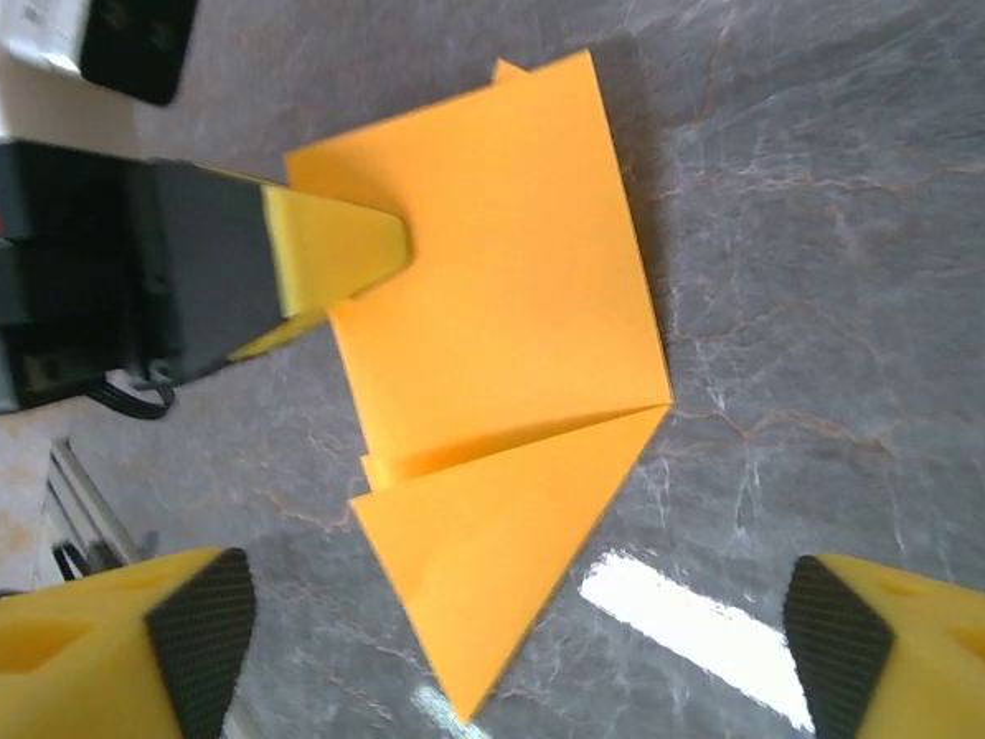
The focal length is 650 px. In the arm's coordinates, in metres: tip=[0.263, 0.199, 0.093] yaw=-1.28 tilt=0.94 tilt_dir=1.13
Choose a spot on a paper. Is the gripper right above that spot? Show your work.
Paper: pixel (505, 367)
Going straight down, the gripper lands at: (768, 517)
Gap right in the picture ≈ -0.065 m
Gap up in the picture ≈ 0.037 m
Picture right, in the arm's axes = (cos(yaw), sin(yaw)) = (cos(-1.28), sin(-1.28)) = (0.287, -0.958)
Picture up, in the arm's axes = (-sin(yaw), cos(yaw)) = (0.958, 0.287)
Move = gap right × picture right + gap up × picture up = -0.065 × (0.287, -0.958) + 0.037 × (0.958, 0.287) = (0.017, 0.073) m
New position = tip + move = (0.263, 0.199) + (0.017, 0.073) = (0.280, 0.272) m
Length of the move = √(0.017² + 0.073²) = 0.075 m
Lined up (within 0.02 m)? 0.075 ≥ 0.02, so no
